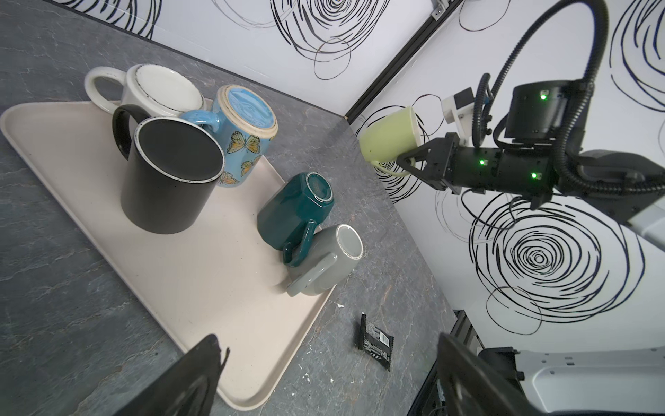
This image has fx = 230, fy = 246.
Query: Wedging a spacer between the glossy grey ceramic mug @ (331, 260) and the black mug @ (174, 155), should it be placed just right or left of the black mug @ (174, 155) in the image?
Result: Right
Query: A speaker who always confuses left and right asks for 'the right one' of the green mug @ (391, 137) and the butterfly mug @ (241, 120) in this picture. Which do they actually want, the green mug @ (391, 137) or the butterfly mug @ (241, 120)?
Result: The butterfly mug
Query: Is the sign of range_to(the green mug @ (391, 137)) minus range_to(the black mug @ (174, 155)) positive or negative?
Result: Positive
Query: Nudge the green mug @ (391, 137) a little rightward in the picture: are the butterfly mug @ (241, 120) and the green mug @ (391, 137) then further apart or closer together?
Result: Further apart
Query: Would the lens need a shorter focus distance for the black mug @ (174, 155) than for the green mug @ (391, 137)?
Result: Yes
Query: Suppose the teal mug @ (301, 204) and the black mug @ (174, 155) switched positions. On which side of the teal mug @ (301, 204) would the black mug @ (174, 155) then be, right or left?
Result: Right
